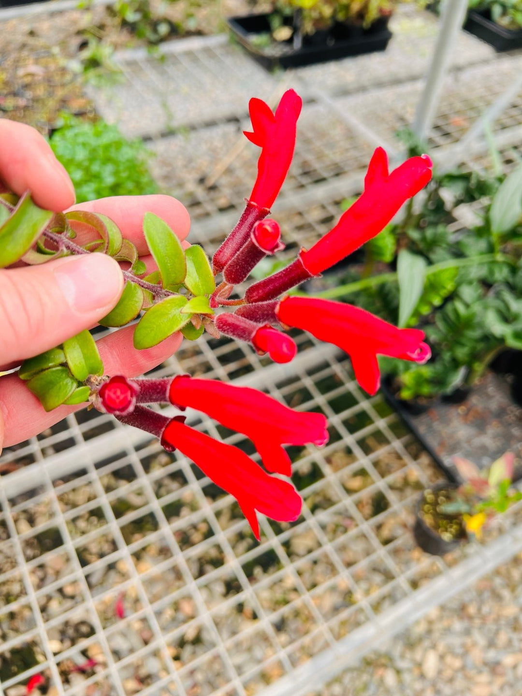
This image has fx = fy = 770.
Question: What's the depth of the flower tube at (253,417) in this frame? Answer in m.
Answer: 0.220 m or so.

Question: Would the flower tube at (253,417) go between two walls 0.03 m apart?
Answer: Yes

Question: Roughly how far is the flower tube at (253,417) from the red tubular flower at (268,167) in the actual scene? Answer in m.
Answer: About 0.078 m apart.

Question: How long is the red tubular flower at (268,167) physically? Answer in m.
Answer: Around 0.061 m, longest side.

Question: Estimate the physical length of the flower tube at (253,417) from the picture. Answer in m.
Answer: Estimated 0.047 m.

